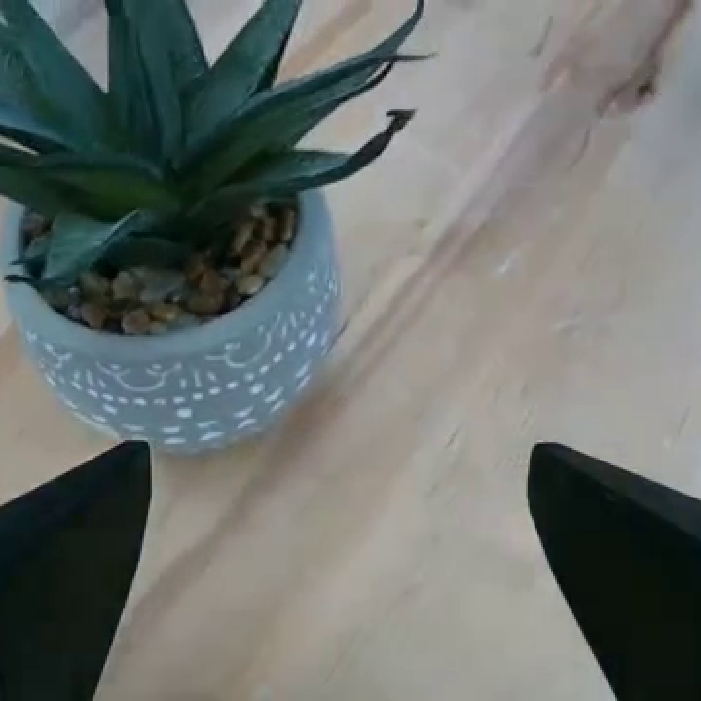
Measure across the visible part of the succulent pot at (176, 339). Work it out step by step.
Actual span: about 8.2 cm
Edges: (48, 386), (337, 297)
Span in the image = sqrt((337 - 48)^2 + (386 - 297)^2) = 302 px
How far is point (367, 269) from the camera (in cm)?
23.4
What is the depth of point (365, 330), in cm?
22.2
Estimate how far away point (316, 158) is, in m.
0.12
